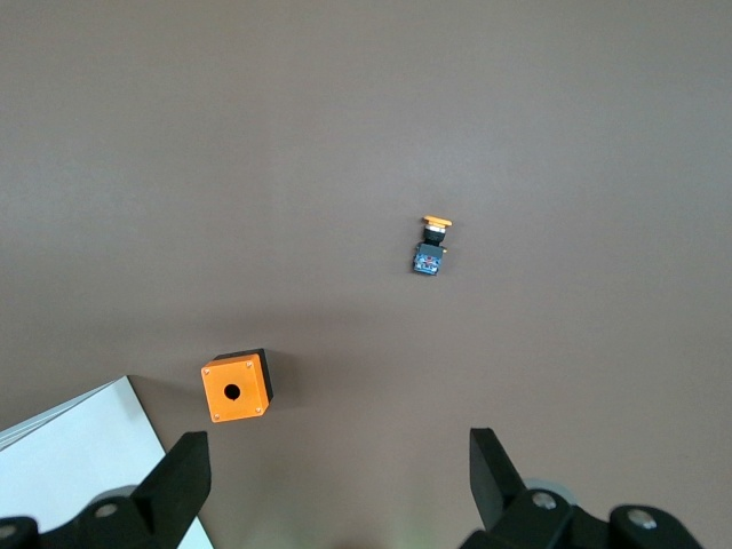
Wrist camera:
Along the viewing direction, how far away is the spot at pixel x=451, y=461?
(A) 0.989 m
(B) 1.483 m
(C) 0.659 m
C
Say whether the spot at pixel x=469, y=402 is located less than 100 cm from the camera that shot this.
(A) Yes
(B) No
A
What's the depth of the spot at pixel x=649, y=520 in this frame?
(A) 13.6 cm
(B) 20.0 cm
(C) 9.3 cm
C
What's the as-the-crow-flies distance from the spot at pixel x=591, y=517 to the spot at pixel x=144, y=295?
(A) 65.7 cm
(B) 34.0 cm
A
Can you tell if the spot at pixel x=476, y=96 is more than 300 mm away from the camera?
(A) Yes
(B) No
A
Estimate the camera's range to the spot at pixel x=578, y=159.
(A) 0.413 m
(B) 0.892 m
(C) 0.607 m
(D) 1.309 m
C
